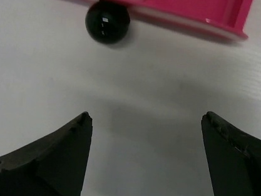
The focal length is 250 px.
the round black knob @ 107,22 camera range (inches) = 6
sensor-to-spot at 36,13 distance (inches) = 9
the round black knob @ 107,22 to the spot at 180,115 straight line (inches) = 3
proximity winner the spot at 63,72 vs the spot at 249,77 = spot at 249,77
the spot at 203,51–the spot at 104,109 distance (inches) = 3
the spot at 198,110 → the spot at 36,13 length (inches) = 6
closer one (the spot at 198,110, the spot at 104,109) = spot at 198,110
